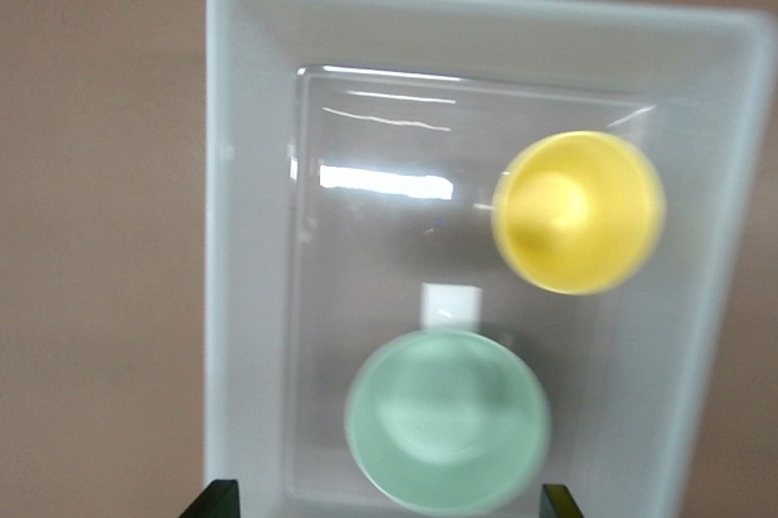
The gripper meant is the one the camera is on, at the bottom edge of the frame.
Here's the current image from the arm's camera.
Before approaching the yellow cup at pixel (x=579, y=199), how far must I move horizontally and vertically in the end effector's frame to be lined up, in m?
right: 0.106 metres / up: 0.123 metres
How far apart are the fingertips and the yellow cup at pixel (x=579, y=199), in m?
0.230 metres
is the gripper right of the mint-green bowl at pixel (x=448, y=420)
nope
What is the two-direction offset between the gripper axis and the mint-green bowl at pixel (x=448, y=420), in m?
right: 0.027 metres / down: 0.023 metres
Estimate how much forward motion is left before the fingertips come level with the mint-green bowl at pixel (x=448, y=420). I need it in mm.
187 millimetres
